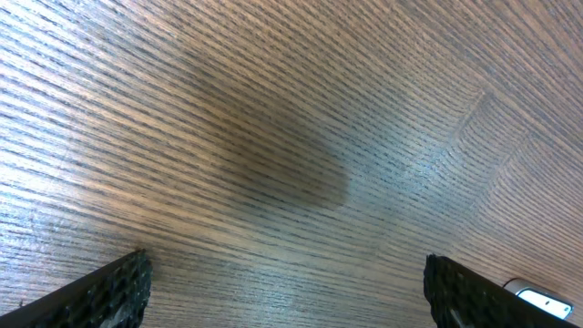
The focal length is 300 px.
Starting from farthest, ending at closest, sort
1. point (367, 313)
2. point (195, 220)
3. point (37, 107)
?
point (367, 313)
point (195, 220)
point (37, 107)

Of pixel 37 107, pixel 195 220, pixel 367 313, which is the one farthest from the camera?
pixel 367 313

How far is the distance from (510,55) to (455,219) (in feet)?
0.238

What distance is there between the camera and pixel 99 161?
3.23 inches

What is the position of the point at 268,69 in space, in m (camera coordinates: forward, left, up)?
(0.087, 0.007, 0.028)

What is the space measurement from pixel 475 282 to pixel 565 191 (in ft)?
0.432

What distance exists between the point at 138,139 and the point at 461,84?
0.113 meters

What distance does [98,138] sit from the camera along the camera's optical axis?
80 millimetres

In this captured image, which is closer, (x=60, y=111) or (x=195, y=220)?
(x=60, y=111)

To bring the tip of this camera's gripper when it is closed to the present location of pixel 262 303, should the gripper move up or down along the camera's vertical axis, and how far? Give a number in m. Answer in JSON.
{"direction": "down", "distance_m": 0.023}

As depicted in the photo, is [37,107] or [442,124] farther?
[442,124]

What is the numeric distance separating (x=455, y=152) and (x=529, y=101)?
4.0cm

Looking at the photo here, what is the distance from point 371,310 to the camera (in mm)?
144

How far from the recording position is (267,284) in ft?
0.385

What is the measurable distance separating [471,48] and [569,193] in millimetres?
117

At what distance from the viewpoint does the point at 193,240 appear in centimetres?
10.0

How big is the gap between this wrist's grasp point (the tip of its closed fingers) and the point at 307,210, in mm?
23

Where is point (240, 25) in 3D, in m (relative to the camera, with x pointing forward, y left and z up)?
(0.080, 0.014, 0.038)

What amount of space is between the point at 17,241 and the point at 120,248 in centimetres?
2.6

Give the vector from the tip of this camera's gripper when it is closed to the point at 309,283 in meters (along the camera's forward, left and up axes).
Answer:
(0.029, -0.008, -0.016)

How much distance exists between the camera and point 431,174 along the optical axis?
0.122 m

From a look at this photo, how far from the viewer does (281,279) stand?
0.389 feet

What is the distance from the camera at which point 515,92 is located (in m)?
0.120

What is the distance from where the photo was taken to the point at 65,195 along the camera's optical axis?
0.270 feet

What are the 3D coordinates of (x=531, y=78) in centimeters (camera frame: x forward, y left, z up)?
(12.0, -9.9, 3.6)

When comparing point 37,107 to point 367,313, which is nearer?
point 37,107

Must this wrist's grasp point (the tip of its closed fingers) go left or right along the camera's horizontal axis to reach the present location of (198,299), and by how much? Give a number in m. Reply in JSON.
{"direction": "left", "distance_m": 0.034}
